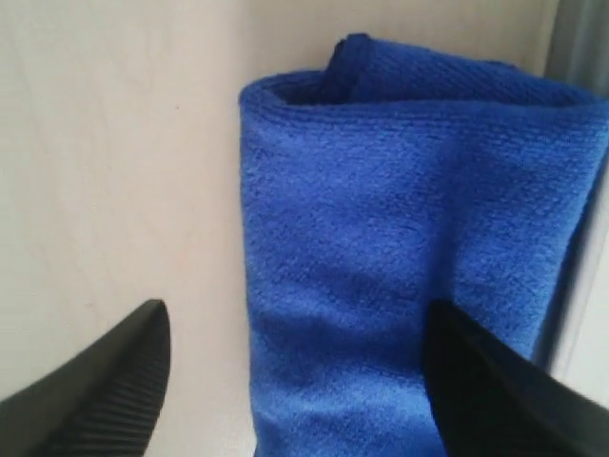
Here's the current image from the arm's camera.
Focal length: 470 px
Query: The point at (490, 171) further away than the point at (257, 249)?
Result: nope
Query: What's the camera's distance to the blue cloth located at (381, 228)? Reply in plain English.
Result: About 11.4 centimeters from the camera.
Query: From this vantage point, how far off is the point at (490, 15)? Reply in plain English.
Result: Depth: 11.5 centimeters.
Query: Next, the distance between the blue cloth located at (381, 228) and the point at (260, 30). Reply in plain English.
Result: roughly 5.9 centimeters
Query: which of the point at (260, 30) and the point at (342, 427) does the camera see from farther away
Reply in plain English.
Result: The point at (342, 427), I'd say.
